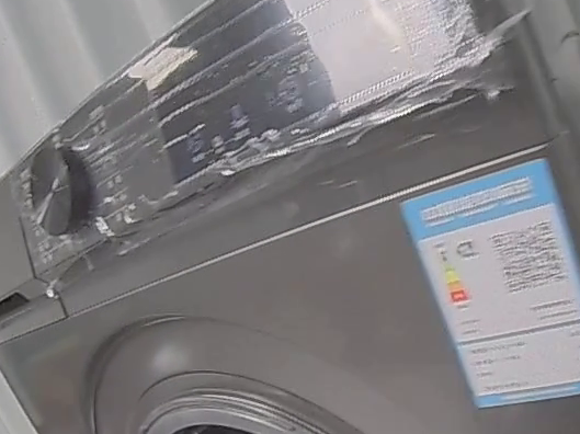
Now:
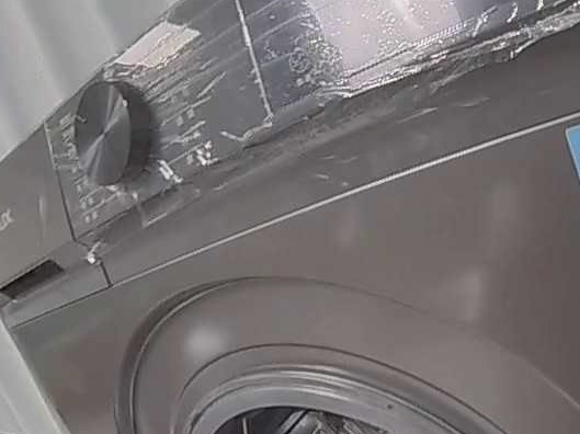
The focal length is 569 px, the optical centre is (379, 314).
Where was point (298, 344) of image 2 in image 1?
[220, 372]
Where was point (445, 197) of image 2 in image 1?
[315, 256]
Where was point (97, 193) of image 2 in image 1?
[50, 240]
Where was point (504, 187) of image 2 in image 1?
[360, 249]
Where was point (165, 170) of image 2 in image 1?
[100, 225]
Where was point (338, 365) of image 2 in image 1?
[253, 391]
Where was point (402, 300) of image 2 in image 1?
[293, 340]
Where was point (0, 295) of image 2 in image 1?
out of view
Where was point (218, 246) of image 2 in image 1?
[148, 289]
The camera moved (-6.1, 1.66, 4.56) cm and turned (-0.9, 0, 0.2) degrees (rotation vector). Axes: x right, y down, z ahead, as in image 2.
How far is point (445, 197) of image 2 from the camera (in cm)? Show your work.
In image 1: (315, 256)
Lens distortion: small
Without the rotation = (315, 256) rotated by (0.9, 0, -0.2) degrees = (315, 247)
Parallax in x = 315 − 445 = -130 px
Pixels from centre = 315 − 379 = -64 px
Depth = (focal length × move right − pixels from centre × move ahead) / parallax = (569 × (-6.1) − (-64) × 4.56) / (-130) = (-3470.9 − (-291.84)) / (-130) = -3179.06 / (-130) = 24.5 cm
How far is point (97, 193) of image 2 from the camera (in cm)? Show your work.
In image 1: (50, 240)
Lens distortion: too large to triangulate
Estimated depth ≈ 32.8 cm
